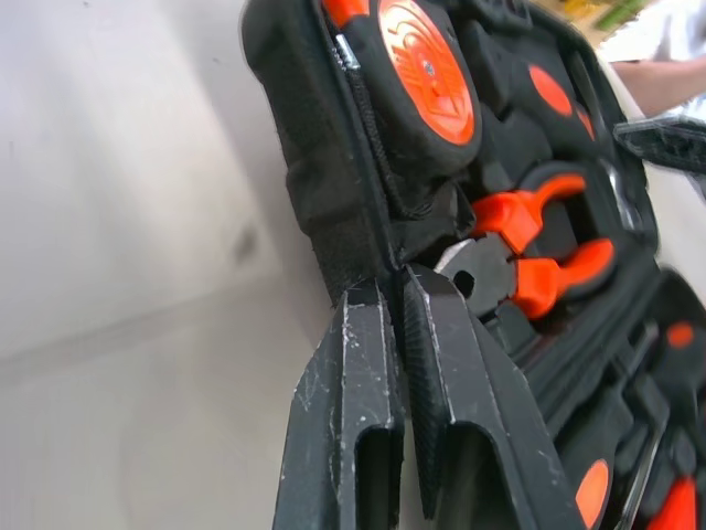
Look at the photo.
Q1. Depth of the surface at (x=137, y=123) from the viewer? Measure in inches.
A1. about 4.4 inches

Q2. Looking at this photo, would you say the surface at (x=576, y=197) is nearer to the camera than the surface at (x=322, y=183)?
A2. no

Q3. From the surface at (x=576, y=197), how far is the surface at (x=322, y=183)? Measure in inches.
A3. about 5.1 inches

Q4. What's the distance from my viewpoint to the surface at (x=111, y=110)? Measure in inches.
A4. about 4.3 inches

